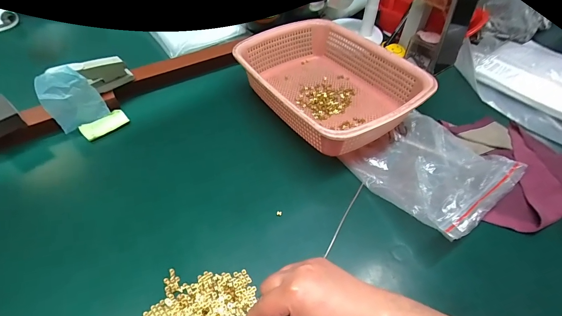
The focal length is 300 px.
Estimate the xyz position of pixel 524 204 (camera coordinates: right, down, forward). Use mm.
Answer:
(324, 62, 395)

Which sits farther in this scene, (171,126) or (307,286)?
(171,126)

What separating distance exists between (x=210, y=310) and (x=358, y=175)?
0.258 metres

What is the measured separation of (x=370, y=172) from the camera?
42.6 centimetres

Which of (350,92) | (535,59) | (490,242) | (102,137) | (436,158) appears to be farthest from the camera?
(535,59)

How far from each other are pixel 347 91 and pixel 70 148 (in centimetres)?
47.8

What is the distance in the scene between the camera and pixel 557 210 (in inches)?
14.63

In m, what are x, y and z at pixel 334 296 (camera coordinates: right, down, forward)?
(0.046, 0.121, 0.259)

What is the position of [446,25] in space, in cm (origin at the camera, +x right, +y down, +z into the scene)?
(30.2, -24.3, 54.3)

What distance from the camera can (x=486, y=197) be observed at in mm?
343

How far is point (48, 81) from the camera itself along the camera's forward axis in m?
0.445

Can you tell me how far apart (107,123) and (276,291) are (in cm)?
40.2

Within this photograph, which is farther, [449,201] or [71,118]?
[71,118]

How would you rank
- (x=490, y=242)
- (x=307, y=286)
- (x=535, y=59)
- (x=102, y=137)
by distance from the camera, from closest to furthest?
(x=307, y=286)
(x=490, y=242)
(x=102, y=137)
(x=535, y=59)

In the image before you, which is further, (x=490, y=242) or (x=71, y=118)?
(x=71, y=118)

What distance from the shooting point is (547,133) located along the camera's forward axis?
1.656 feet

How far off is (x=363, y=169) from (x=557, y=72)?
492 millimetres

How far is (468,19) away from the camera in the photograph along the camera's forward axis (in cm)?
58.0

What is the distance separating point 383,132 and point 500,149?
0.583ft

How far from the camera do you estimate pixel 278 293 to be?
265 mm

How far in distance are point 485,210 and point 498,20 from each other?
23.85 inches

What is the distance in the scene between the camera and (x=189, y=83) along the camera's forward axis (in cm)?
54.5

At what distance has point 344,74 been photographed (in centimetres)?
58.7
